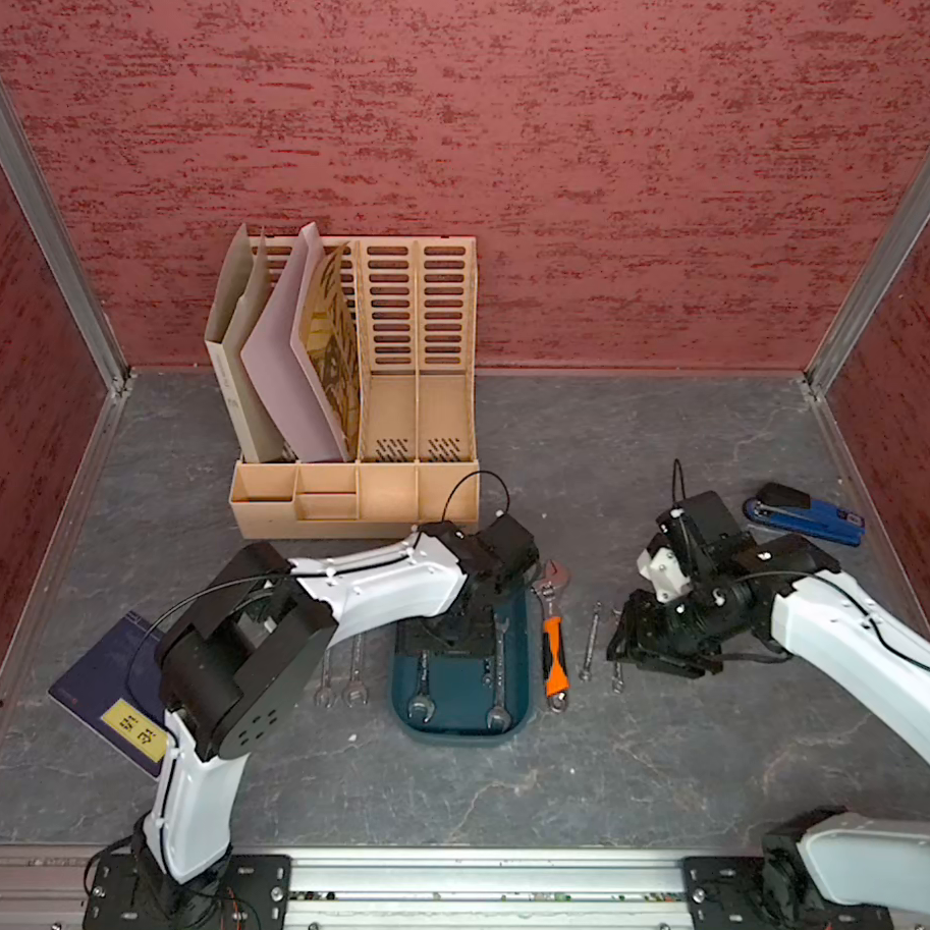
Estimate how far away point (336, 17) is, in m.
0.83
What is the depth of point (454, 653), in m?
0.82
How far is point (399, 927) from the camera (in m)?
0.75
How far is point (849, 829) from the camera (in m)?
0.62
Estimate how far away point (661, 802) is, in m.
0.82
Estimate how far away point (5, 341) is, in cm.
95.9
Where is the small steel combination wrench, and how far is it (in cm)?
(585, 674), 90.6 cm
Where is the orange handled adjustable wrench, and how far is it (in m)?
(558, 677), 0.895 m
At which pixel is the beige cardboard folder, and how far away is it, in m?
(228, 328), 0.852 m
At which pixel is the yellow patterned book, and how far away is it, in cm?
(327, 273), 98.7 cm
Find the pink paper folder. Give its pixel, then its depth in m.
(271, 356), 0.909 m
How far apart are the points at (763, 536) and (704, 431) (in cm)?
19.3
